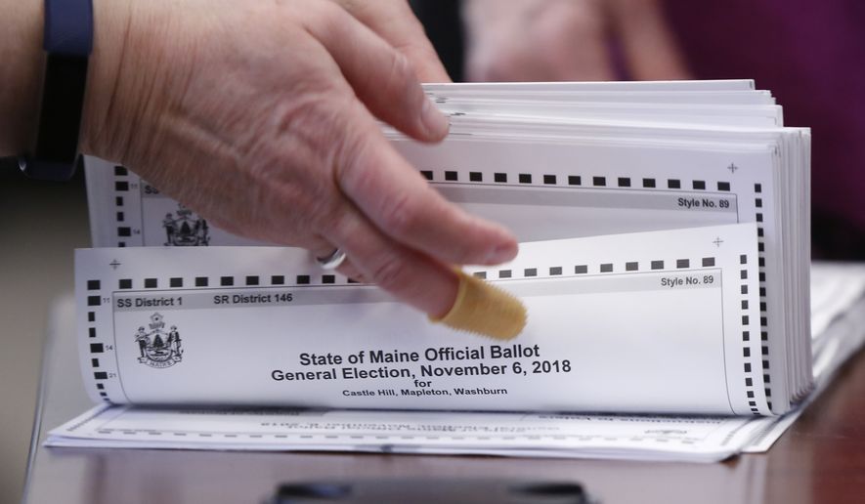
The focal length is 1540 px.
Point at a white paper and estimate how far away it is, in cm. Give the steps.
Position in the image: (413, 360)
Edge pixels: (81, 331), (756, 326)
Size in pixels = √((756 − 81)² + (331 − 326)²) = 675 px
True size ≈ 21.4 cm
Distance from the camera = focal length × true size / size in pixels = 1540 × 21.4 / 675 = 48.8 cm
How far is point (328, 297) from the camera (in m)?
0.49
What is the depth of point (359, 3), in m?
0.59
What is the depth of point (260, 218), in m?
0.48
